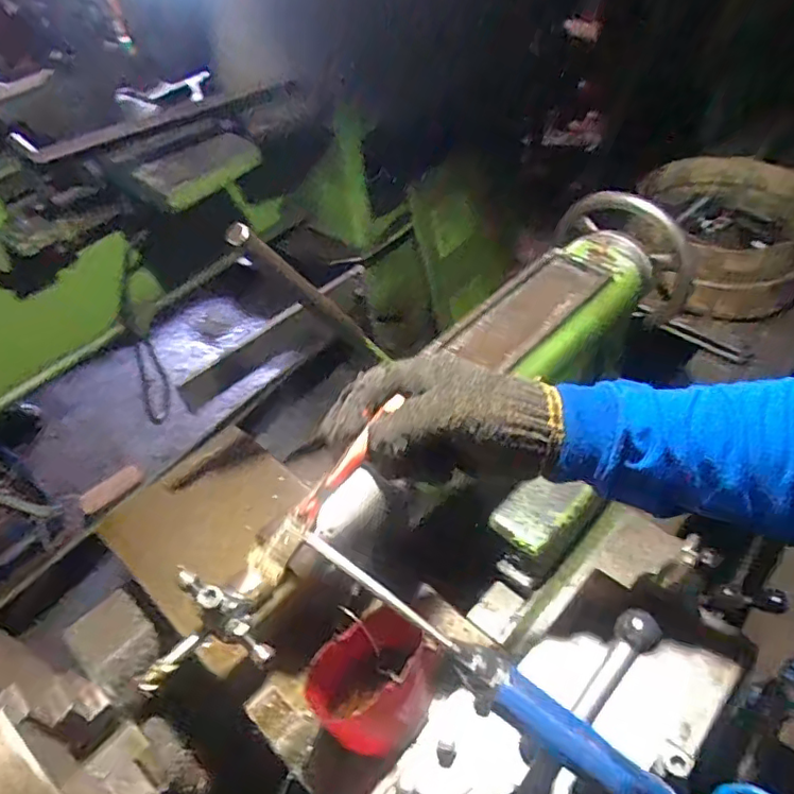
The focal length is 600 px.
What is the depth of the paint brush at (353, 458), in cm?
41.1
